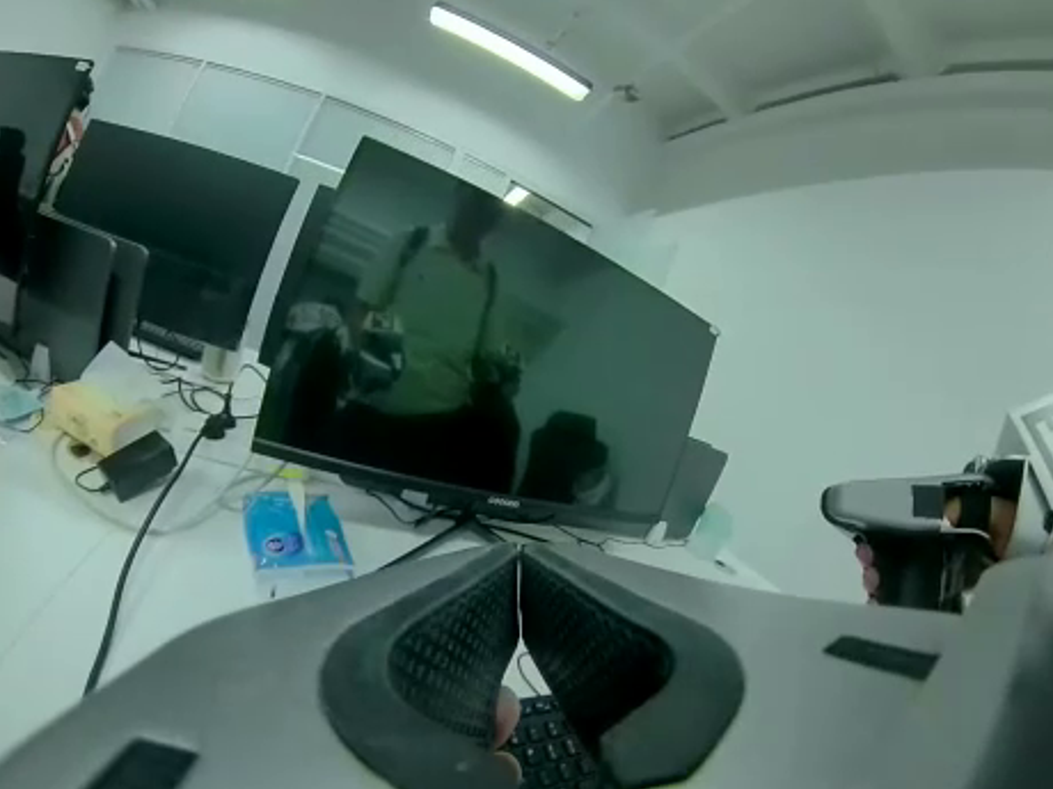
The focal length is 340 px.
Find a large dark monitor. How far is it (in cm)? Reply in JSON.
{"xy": [470, 360], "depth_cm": 39.7}
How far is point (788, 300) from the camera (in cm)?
145.9
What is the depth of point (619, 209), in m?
2.85
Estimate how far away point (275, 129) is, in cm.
192.1
